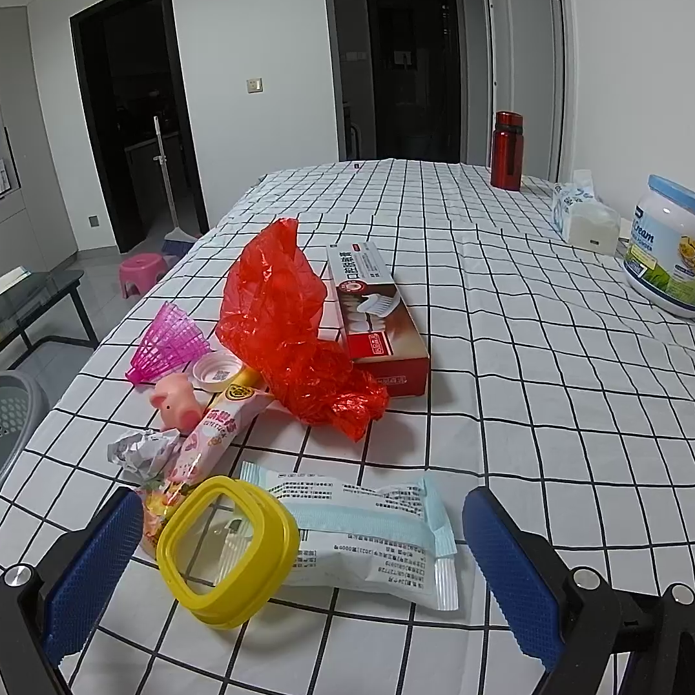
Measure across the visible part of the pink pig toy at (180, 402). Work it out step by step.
Actual span ≈ 2.8 cm
Edges: (159, 416), (195, 394)
Apparent span = √((195 - 159)² + (416 - 394)²) = 42 px
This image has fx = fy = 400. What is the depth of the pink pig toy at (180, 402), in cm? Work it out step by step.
Distance = focal length · actual span / apparent span = 400 · 2.8 / 42 = 26.7 cm
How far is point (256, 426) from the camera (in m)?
0.265
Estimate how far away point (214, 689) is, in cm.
14.2
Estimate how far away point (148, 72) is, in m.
2.266
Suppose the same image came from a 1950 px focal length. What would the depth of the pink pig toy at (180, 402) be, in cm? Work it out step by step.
Distance = focal length · actual span / apparent span = 1950 · 2.8 / 42 = 130.0 cm
